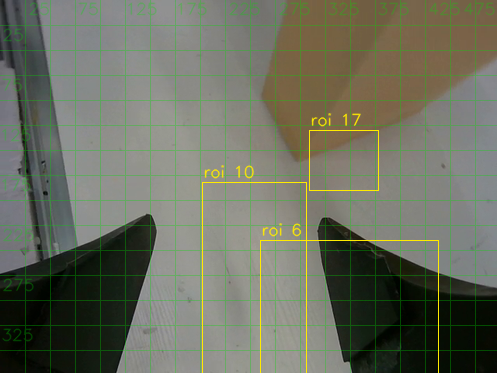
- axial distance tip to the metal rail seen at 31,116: 23.7 cm
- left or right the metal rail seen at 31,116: left
